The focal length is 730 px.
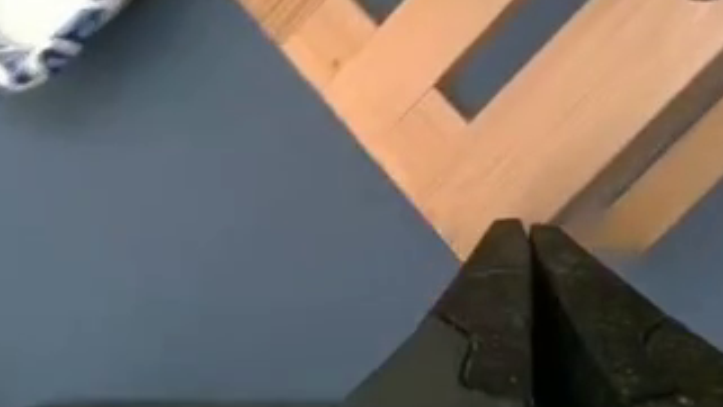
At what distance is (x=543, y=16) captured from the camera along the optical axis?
0.932 feet

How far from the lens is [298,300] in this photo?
0.330m

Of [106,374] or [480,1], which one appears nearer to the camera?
[480,1]

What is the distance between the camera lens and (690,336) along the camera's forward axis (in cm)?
6.8

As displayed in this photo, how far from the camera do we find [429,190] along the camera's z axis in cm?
13.1

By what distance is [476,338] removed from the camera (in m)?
0.070

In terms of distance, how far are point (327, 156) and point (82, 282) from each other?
149 mm

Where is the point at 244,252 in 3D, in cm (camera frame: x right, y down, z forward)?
(-5.1, 2.2, 34.4)

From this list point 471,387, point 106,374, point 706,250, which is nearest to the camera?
point 471,387

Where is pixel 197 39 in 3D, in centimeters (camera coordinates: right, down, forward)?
(-7.9, -8.1, 36.5)

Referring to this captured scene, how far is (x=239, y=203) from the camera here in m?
0.346

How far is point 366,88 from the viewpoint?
0.135 meters

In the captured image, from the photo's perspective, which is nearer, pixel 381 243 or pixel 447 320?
pixel 447 320

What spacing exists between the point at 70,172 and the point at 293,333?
0.155 metres

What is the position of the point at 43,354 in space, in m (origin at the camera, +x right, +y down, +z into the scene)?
(-0.157, 0.074, 0.397)

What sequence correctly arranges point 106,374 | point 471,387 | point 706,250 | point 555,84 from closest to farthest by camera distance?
1. point 471,387
2. point 555,84
3. point 706,250
4. point 106,374

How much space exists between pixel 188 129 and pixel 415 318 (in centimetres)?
14.6

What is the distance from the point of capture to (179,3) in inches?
14.63

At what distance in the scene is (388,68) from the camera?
13.4 cm

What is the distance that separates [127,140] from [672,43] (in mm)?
314

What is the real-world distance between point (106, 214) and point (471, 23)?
0.969ft

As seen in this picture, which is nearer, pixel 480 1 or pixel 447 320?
pixel 447 320

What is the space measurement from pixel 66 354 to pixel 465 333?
358 mm
